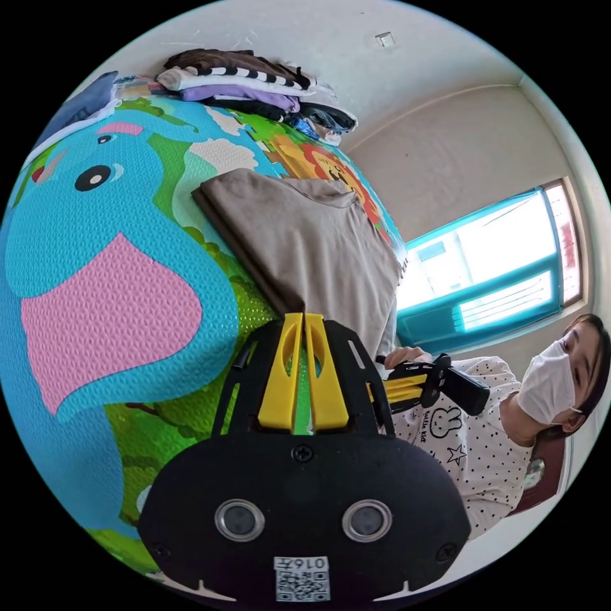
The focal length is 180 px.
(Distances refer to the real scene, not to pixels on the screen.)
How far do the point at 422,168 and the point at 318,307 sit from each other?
2192mm

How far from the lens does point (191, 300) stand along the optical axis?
15.8 cm

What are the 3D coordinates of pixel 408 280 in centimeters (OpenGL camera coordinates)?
(144.4, 44.5, -228.2)

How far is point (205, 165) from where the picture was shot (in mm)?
204

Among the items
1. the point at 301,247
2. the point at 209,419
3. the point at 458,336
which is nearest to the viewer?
the point at 209,419

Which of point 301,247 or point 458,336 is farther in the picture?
point 458,336

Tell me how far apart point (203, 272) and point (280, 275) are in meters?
0.093

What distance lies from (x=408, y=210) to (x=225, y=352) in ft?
7.317

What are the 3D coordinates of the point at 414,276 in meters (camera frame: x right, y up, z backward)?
(1.515, 0.496, -2.232)

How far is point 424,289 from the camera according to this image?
2.236 m

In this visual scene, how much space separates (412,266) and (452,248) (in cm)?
61.0

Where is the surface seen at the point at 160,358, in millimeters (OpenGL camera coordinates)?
(-130, -42, -124)

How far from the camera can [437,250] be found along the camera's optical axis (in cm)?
186.9

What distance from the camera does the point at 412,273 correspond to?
7.309 ft

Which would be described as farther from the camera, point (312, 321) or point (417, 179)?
point (417, 179)

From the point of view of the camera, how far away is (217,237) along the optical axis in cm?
19.5

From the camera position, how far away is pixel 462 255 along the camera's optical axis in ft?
5.605

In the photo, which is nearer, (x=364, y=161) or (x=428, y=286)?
(x=364, y=161)

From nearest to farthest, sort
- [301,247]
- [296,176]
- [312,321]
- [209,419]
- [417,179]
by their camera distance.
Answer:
[312,321] → [209,419] → [301,247] → [296,176] → [417,179]

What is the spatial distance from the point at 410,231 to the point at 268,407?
2280mm

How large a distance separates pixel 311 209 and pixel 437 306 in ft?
8.603

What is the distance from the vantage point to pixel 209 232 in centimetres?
18.8

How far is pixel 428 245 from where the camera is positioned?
74.81 inches
